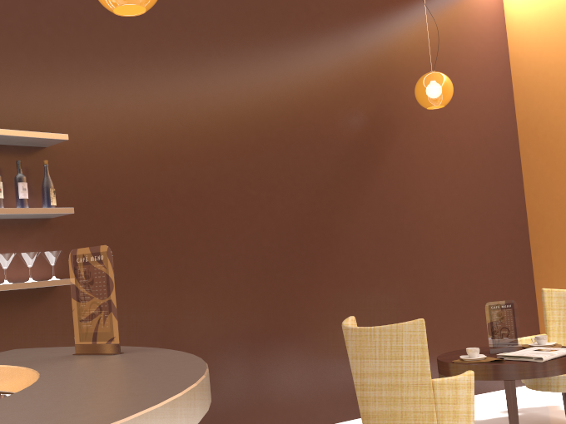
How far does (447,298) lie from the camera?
6407 millimetres

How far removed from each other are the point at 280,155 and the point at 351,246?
0.96m

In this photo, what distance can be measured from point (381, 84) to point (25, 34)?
9.91 ft

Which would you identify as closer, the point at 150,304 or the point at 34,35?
the point at 34,35

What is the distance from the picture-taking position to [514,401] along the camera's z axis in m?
4.33

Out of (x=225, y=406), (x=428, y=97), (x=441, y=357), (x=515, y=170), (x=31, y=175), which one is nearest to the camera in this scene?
(x=31, y=175)

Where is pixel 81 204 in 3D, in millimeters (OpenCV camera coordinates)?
(-1291, -46, 4701)

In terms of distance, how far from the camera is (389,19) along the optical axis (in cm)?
645

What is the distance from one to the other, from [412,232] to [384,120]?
38.4 inches

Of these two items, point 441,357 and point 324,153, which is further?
point 324,153

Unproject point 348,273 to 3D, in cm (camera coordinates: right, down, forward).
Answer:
(53, 50, 598)

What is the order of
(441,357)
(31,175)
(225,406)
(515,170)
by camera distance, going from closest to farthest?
1. (31,175)
2. (441,357)
3. (225,406)
4. (515,170)

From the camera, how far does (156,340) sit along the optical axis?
4.96 metres

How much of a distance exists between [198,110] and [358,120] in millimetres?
1478

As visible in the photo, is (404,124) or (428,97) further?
(404,124)

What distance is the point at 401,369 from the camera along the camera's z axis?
4.06m

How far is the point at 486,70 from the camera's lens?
685 cm

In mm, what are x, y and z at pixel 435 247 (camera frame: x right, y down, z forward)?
(1316, 306, 6410)

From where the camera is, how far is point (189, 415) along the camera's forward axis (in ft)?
5.77

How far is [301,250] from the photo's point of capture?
19.0 feet

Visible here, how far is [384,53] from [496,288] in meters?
2.30

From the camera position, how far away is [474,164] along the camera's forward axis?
6680 mm

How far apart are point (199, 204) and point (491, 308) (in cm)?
213
